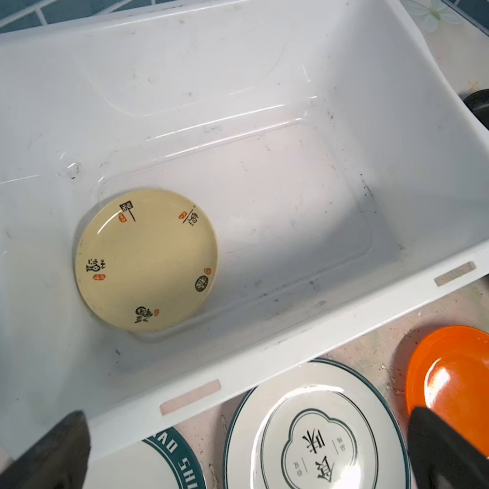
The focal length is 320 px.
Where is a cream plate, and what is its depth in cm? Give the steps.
Location: (147, 260)
Edges: (74, 260), (218, 260)
Size in the image = 218 - 74 = 144 px
Physical size ≈ 15.1 cm
Depth = focal length · physical size / size in the image = 320 · 15.1 / 144 = 33.6 cm
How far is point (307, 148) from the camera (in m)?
0.442
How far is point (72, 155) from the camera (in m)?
0.377
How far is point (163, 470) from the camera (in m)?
0.300
